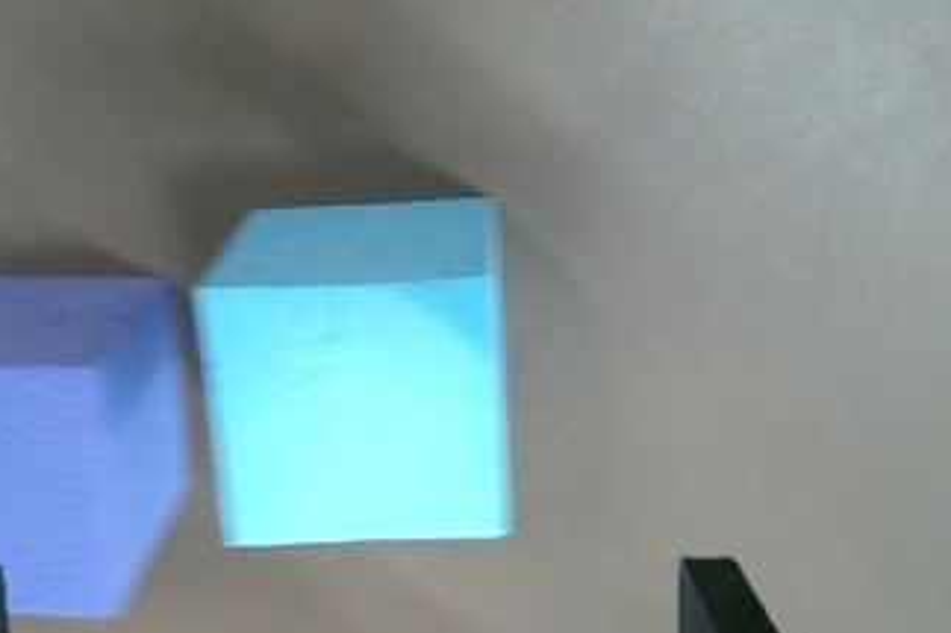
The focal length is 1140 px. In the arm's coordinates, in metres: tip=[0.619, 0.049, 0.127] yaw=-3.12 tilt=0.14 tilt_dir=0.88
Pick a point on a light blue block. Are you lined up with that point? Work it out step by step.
Light blue block: pixel (357, 369)
Going straight down, the gripper lands at: (395, 380)
Gap right in the image ≈ -0.008 m
Gap up in the image ≈ 0.002 m
Image right, in the arm's axes = (cos(yaw), sin(yaw)) = (cos(-3.12), sin(-3.12)) = (-1.000, -0.022)
Image up, in the arm's axes = (-sin(yaw), cos(yaw)) = (0.022, -1.000)
Move = gap right * image right + gap up * image up = -0.008 * (-1.000, -0.022) + 0.002 * (0.022, -1.000) = (0.008, -0.002) m
Goal = tip + move = (0.619, 0.049) + (0.008, -0.002) = (0.627, 0.047) m
Distance to move = sqrt(0.008^2 + (-0.002)^2) = 0.008 m
Lined up (within 0.02 m)? 0.008 < 0.02, so yes
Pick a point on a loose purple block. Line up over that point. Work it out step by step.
Loose purple block: pixel (10, 443)
Going straight down, the gripper lands at: (395, 380)
Gap right in the image ≈ -0.084 m
Gap up in the image ≈ -0.016 m
Image right, in the arm's axes = (cos(yaw), sin(yaw)) = (cos(-3.12), sin(-3.12)) = (-1.000, -0.022)
Image up, in the arm's axes = (-sin(yaw), cos(yaw)) = (0.022, -1.000)
Move = gap right * image right + gap up * image up = -0.084 * (-1.000, -0.022) + (-0.016) * (0.022, -1.000) = (0.084, 0.018) m
Goal = tip + move = (0.619, 0.049) + (0.084, 0.018) = (0.703, 0.067) m
Distance to move = sqrt(0.084^2 + 0.018^2) = 0.086 m
Already lined up (within 0.02 m)? 0.086 >= 0.02, so no
